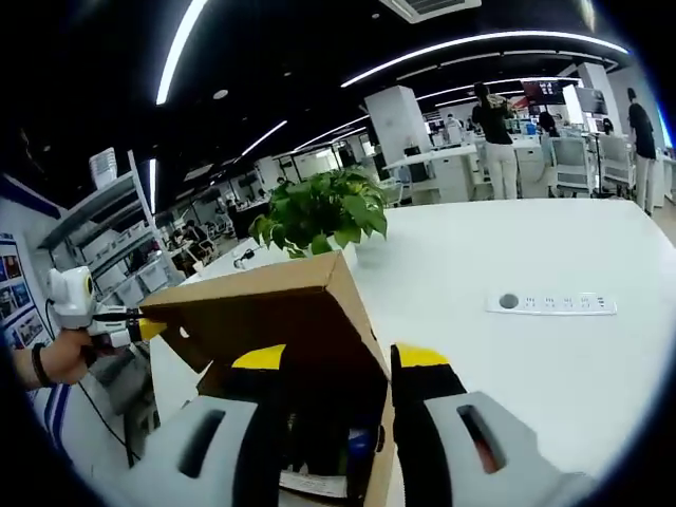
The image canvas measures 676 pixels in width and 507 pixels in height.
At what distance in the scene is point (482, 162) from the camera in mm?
2169

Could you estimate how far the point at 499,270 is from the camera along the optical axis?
0.387m

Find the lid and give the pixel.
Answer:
(277, 306)

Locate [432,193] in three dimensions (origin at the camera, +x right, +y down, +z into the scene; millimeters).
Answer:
(1736, -1031, 3801)

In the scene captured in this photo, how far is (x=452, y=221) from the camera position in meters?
0.683

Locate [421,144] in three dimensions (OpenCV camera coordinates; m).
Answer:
(1.926, -2.444, 4.520)

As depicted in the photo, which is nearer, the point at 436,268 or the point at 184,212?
the point at 436,268

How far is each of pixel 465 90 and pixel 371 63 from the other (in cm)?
307.0

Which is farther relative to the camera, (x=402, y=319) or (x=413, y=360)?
(x=402, y=319)

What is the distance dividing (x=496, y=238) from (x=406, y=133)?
497.6 centimetres

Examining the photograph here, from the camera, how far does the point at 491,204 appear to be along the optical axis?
2.240 ft

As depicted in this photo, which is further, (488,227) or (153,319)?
(488,227)

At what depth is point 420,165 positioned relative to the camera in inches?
167.74

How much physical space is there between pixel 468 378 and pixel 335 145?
6115 millimetres

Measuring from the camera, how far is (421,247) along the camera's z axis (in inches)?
23.82

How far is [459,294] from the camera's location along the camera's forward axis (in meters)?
0.386

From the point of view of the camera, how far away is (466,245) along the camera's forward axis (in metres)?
0.526

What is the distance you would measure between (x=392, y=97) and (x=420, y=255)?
5.218 metres
